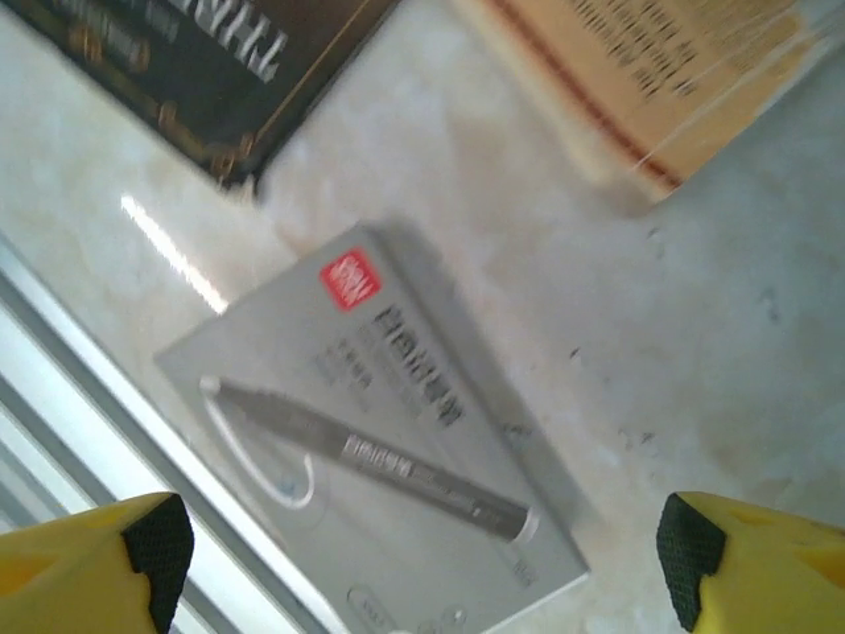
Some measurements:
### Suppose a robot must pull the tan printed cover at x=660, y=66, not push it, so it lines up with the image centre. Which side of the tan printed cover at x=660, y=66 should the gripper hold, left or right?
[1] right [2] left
2

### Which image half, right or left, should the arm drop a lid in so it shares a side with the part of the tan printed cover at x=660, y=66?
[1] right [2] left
1

